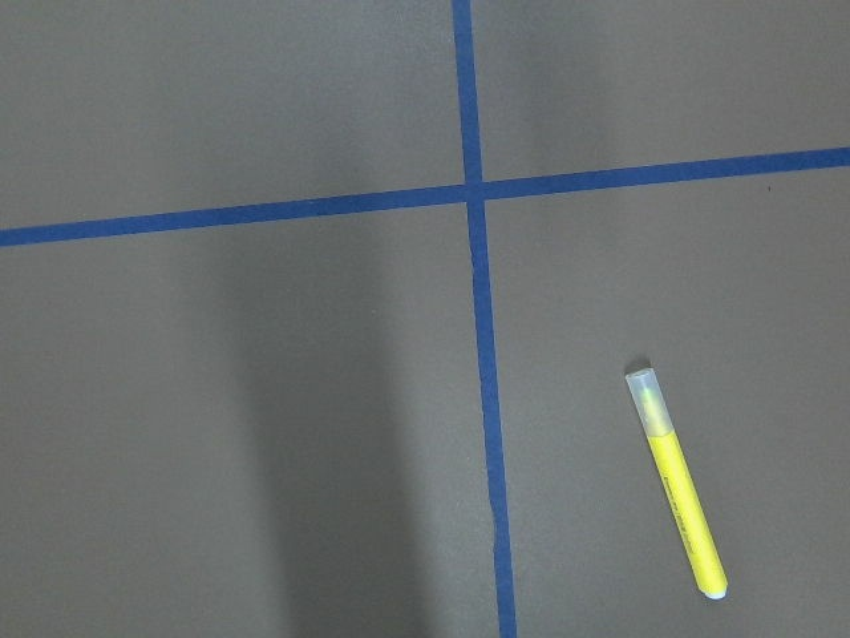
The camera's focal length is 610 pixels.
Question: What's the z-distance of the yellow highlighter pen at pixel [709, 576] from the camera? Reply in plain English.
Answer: Seen from the camera, the yellow highlighter pen at pixel [709, 576] lies at a depth of 0.347 metres.

